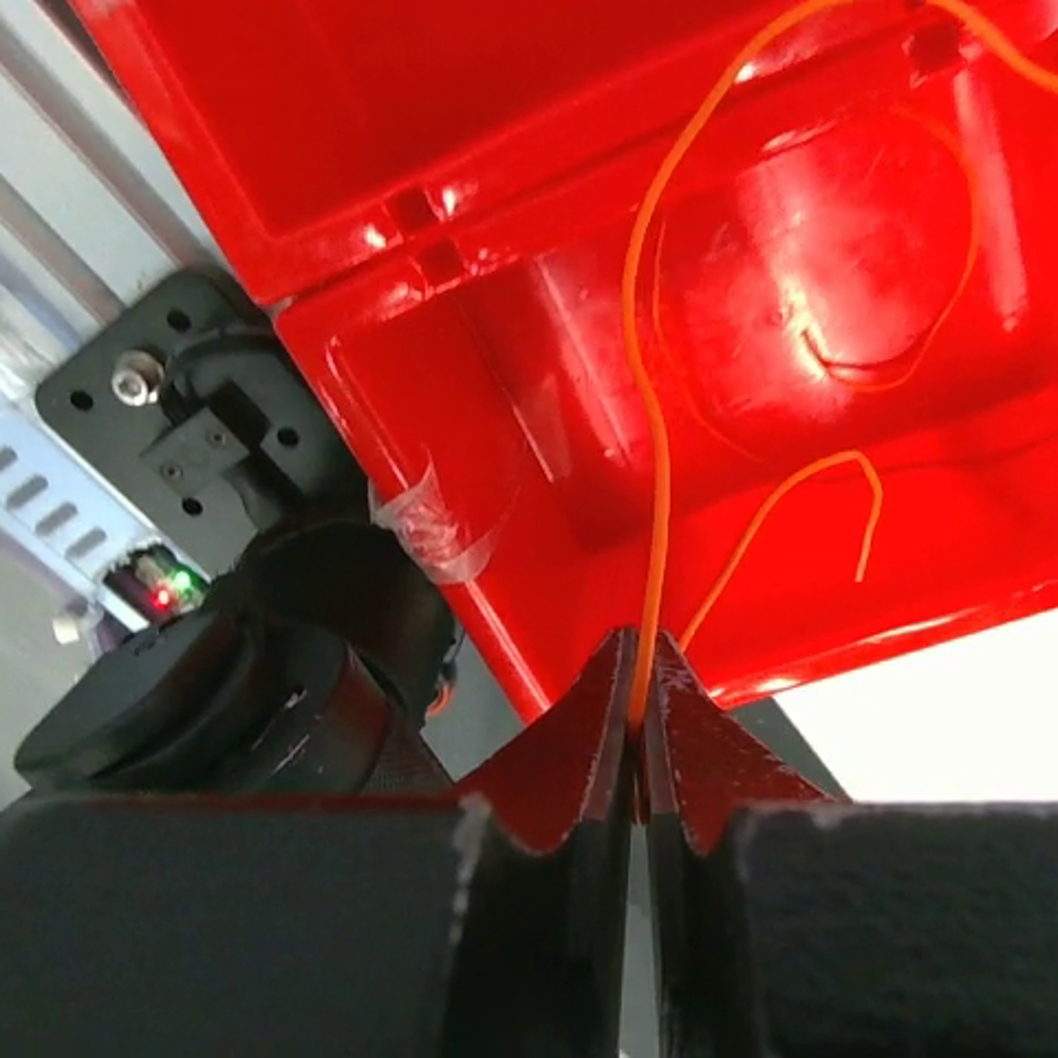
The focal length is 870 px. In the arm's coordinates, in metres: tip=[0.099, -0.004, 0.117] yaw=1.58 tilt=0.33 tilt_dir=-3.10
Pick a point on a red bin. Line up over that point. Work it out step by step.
Red bin: pixel (818, 331)
Where the gripper would land: (646, 405)
Gap right in the picture ≈ 0.046 m
Gap up in the picture ≈ 0.021 m
Picture right, in the arm's axes = (cos(yaw), sin(yaw)) = (cos(1.58), sin(1.58)) = (-0.009, 1.000)
Picture up, in the arm's axes = (-sin(yaw), cos(yaw)) = (-1.000, -0.009)
Move = gap right * picture right + gap up * picture up = 0.046 * (-0.009, 1.000) + 0.021 * (-1.000, -0.009) = (-0.021, 0.046) m
New position = tip + move = (0.099, -0.004) + (-0.021, 0.046) = (0.078, 0.042) m
Distance to move = sqrt((-0.021)^2 + 0.046^2) = 0.051 m
Lined up before the move (within 0.02 m)? 0.051 >= 0.02, so no
